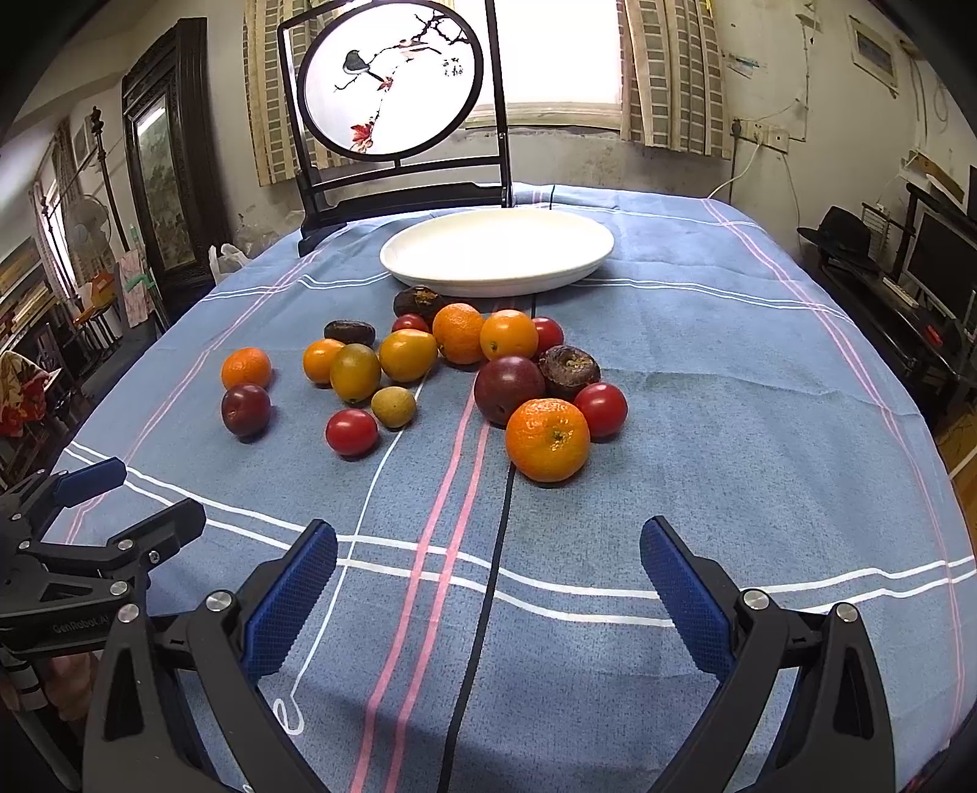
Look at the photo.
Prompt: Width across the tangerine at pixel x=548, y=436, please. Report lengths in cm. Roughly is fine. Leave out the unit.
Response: 4

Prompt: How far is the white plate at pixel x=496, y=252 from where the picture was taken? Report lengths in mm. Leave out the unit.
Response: 412

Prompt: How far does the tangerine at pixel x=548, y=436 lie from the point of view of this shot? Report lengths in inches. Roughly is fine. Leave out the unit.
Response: 7

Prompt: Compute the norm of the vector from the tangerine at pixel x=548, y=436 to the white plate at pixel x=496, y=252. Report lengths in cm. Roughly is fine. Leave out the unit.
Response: 31

